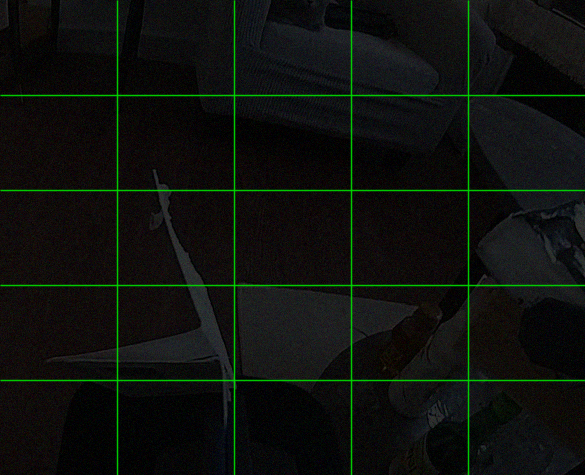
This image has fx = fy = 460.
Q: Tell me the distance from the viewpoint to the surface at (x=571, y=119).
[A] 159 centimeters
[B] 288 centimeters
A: [A]
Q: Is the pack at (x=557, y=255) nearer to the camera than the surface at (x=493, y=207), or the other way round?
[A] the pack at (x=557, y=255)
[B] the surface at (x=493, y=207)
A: [A]
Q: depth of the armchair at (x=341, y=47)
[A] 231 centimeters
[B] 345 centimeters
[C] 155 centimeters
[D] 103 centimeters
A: [D]
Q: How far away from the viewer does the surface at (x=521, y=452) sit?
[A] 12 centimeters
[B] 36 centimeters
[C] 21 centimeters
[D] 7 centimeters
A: [B]
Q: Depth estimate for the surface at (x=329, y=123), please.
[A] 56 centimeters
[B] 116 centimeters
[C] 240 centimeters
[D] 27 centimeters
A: [B]
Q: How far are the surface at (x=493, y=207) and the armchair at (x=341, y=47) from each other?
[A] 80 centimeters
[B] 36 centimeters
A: [A]
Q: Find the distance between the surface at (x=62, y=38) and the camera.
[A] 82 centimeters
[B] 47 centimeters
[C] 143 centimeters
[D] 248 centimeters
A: [C]
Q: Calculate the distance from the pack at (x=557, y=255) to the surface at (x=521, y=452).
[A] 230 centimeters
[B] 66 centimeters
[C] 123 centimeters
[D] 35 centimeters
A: [D]
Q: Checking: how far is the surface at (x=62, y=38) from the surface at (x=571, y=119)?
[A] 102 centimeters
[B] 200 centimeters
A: [B]
